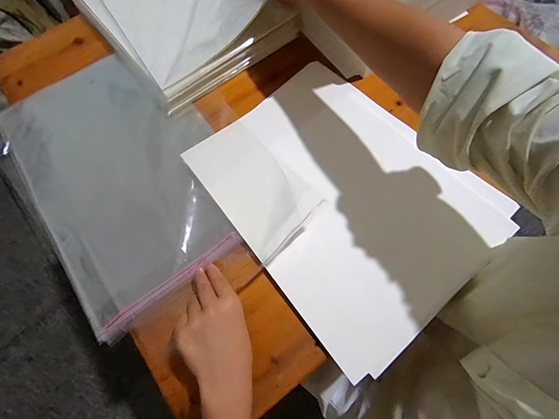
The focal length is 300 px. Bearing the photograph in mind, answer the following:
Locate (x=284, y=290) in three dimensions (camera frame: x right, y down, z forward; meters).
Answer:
(0.006, 0.100, 0.373)

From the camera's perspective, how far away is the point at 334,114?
1.530 feet

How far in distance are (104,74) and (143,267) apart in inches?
14.14

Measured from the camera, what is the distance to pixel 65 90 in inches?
21.35

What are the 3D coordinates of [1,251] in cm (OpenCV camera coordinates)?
(-119.4, 18.2, 129.6)

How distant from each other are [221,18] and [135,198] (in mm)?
334

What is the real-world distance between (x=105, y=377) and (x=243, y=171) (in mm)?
1060

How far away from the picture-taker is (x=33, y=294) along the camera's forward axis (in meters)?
1.19

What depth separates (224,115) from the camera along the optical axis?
0.48 metres

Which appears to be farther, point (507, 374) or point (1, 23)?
point (1, 23)

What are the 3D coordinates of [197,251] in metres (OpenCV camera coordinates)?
(-0.112, 0.057, 0.410)

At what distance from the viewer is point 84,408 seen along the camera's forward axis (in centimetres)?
102.1

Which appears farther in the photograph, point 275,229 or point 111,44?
point 111,44

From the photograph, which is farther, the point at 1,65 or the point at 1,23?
the point at 1,23

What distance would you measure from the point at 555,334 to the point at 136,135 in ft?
1.84

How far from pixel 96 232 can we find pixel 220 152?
21.8 cm

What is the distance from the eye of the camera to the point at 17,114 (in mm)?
533

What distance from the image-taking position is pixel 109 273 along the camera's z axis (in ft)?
1.39

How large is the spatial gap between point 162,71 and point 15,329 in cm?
122.6

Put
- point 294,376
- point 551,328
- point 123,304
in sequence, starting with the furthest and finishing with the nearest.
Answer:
1. point 123,304
2. point 294,376
3. point 551,328

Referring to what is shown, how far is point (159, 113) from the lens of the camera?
492mm

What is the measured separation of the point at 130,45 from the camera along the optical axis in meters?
0.53

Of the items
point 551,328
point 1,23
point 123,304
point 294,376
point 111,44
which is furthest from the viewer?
point 1,23
